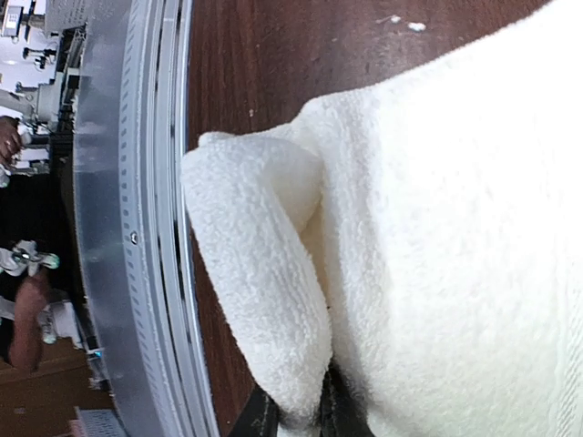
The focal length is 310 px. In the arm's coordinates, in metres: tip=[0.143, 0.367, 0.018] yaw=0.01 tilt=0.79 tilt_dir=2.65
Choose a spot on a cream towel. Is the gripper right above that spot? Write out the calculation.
Cream towel: pixel (395, 231)
Where the gripper would land: (315, 372)
Gap right in the image ≈ 0.030 m
Gap up in the image ≈ 0.052 m
Image right, in the arm's axes = (cos(yaw), sin(yaw)) = (cos(0.01), sin(0.01)) = (1.000, 0.010)
Image up, in the arm's axes = (-sin(yaw), cos(yaw)) = (-0.010, 1.000)
Move = gap right · image right + gap up · image up = 0.030 · (1.000, 0.010) + 0.052 · (-0.010, 1.000) = (0.029, 0.052) m
Target = tip + move = (0.143, 0.367) + (0.029, 0.052) = (0.172, 0.419) m
Distance to move = √(0.029² + 0.052²) = 0.060 m
Lined up (within 0.02 m)? 0.060 ≥ 0.02, so no
